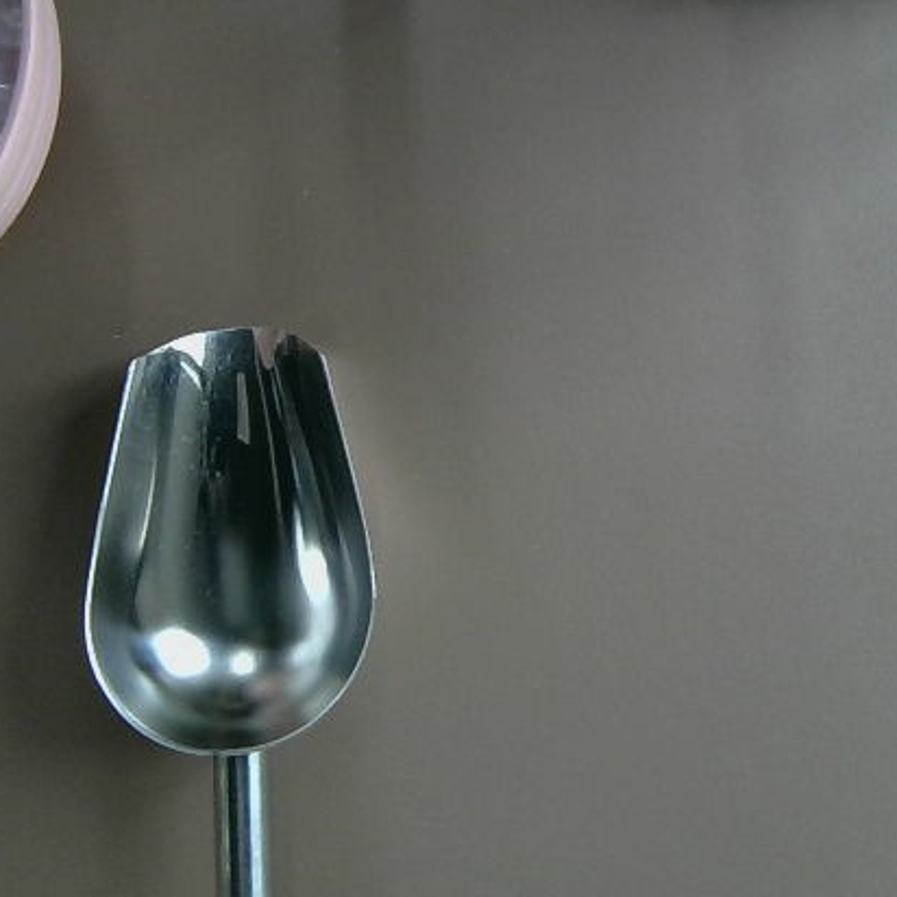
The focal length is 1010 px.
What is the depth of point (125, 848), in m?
0.38
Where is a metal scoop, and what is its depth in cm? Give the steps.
Location: (227, 591)
Edge pixels: (87, 587), (366, 633)
Span in pixels = √((366 - 87)² + (633 - 587)²) = 283 px
Real span ≈ 9.7 cm
Distance = focal length · real span / span in pixels = 1010 · 9.7 / 283 = 34.6 cm
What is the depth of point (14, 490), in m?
0.38
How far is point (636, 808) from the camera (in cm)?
38.5
